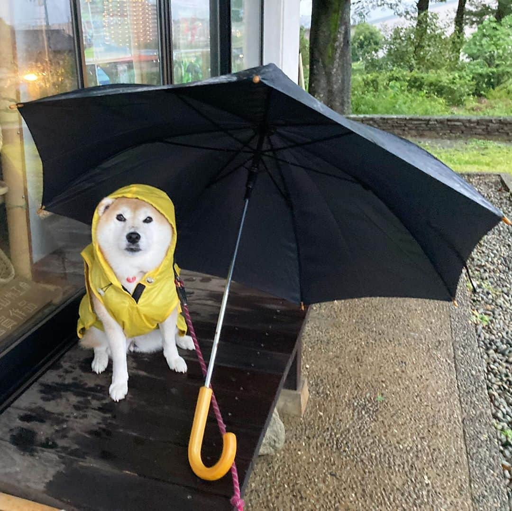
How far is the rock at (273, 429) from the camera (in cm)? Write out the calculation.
Opposite edges: (276, 409), (259, 455)
Physical span ≈ 23.4 cm
Span in the image = √((276 - 259)² + (455 - 409)²) = 49 px
Focal length ≈ 520 px
Depth = focal length · physical span / span in the image = 520 · 23.4 / 49 = 248.3 cm
